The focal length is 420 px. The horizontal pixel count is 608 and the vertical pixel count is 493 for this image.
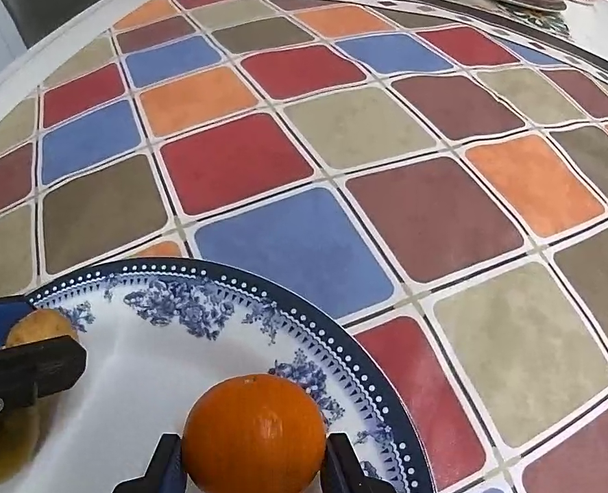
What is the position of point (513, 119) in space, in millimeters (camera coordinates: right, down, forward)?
(139, -89, 248)

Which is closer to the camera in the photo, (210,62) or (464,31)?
(210,62)

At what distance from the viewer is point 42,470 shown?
0.396ft

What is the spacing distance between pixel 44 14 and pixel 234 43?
0.454 m

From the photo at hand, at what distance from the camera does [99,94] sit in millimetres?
282

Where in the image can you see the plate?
[356, 353]

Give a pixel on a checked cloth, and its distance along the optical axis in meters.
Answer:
(316, 161), 0.218 meters

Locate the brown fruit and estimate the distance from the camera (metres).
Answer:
(34, 329), 0.119 metres

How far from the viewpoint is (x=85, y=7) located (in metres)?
0.559

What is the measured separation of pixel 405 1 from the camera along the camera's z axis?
0.376m

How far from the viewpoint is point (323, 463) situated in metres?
0.105

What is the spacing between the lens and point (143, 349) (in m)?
0.149

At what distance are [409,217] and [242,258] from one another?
0.079 m

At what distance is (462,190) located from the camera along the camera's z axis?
205 millimetres

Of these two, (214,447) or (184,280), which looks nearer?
(214,447)

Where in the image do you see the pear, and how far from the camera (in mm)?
(6, 448), 106 mm

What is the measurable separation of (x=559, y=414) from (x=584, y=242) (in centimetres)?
9.7

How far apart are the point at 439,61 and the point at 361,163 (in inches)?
5.72

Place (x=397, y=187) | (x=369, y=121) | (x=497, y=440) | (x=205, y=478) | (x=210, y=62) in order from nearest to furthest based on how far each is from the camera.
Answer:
(x=205, y=478) → (x=497, y=440) → (x=397, y=187) → (x=369, y=121) → (x=210, y=62)

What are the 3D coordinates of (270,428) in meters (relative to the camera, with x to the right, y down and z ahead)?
(-0.008, 0.044, 0.096)

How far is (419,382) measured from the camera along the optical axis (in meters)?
0.146
